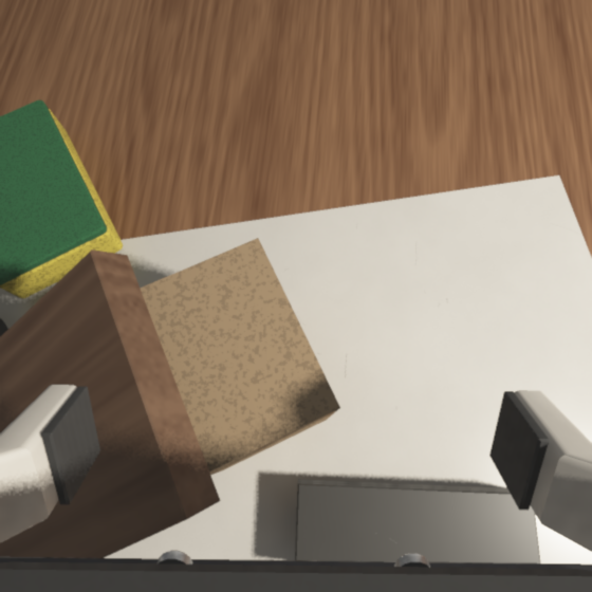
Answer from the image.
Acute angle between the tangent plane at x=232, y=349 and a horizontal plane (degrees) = 0 deg
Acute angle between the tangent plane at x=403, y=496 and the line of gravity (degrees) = 90 deg
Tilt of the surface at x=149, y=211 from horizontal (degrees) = 0 deg
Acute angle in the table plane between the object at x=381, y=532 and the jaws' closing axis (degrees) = 2 deg
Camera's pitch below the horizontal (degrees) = 72 deg
